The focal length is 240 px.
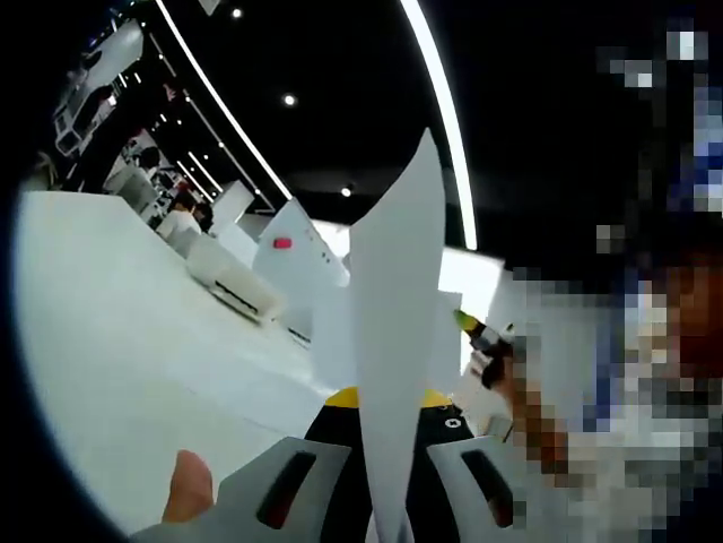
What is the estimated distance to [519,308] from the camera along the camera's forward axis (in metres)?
2.417

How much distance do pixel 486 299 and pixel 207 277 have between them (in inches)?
107.79

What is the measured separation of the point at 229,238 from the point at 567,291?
321.3cm

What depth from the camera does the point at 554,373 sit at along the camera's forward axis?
181.9cm

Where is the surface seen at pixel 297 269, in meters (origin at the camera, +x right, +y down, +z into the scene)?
(-0.513, -0.023, 1.389)

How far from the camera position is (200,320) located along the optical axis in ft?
1.049

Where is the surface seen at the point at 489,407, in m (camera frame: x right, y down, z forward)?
(1.049, 1.306, 1.888)

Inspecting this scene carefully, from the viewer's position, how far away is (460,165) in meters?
1.880

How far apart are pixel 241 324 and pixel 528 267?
3.073 meters

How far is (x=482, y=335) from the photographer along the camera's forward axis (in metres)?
0.416

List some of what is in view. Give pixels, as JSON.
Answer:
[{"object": "white table", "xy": [113, 339]}]

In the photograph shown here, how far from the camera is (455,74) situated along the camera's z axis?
139.8cm

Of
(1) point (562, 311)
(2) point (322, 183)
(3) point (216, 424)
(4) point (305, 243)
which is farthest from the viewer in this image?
(2) point (322, 183)

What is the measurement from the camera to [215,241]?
0.627 meters

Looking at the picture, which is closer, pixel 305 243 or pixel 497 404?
pixel 305 243

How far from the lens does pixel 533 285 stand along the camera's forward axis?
2476mm

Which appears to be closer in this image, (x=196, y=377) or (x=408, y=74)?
(x=196, y=377)

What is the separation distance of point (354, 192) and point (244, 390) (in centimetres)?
353.6
